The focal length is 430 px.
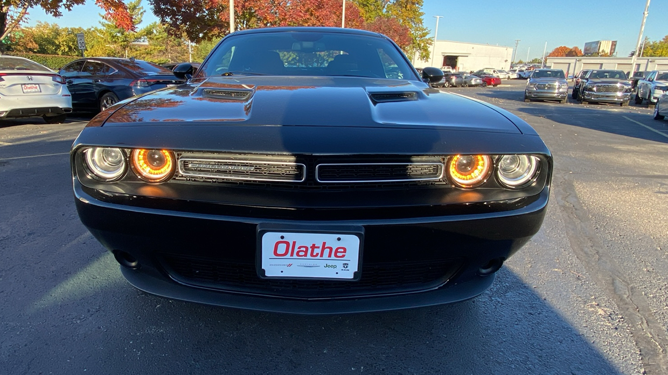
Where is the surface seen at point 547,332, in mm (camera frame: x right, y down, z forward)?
(973, 663, 2069)

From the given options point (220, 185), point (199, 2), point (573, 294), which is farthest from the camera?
point (199, 2)

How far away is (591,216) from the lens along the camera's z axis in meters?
3.76

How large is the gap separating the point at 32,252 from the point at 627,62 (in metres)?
79.7

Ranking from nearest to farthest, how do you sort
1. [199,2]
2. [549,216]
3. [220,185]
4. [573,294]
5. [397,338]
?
[220,185], [397,338], [573,294], [549,216], [199,2]

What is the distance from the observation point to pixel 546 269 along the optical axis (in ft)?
9.00

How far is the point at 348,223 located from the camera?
145 cm

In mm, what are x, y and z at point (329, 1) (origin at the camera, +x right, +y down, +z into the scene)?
(-267, -9341, 21367)

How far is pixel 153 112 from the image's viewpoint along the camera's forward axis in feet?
5.48

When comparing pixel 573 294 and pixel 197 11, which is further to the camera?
pixel 197 11

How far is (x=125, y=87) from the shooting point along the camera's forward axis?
8.28m

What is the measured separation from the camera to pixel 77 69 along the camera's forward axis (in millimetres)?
8840

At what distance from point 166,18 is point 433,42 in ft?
148

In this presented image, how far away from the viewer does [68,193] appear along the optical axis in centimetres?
372

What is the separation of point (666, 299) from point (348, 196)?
2013 mm

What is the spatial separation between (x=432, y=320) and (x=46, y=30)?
57641 mm

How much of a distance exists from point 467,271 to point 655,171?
5106mm

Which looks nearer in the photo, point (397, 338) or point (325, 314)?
point (325, 314)

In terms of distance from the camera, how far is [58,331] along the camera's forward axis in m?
1.86

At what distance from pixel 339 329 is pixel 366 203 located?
0.79 meters

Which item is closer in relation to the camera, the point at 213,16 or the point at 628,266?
the point at 628,266

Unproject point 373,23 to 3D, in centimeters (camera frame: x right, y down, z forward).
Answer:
(364, -1562, 4090)

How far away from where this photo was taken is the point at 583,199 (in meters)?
4.26
